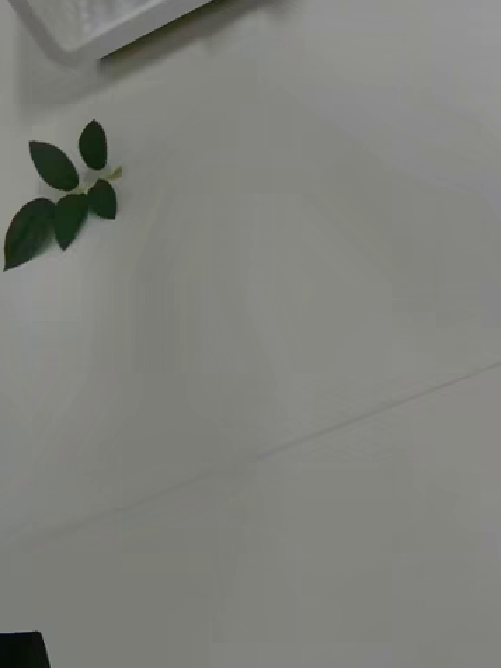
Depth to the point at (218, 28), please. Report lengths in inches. 22.6
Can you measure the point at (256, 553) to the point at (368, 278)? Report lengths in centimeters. 19.4
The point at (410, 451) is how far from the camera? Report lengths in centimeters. 31.5
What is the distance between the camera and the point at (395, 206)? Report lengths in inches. 15.7
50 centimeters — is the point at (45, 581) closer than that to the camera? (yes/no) Yes.
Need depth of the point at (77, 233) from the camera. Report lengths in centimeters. 50.7
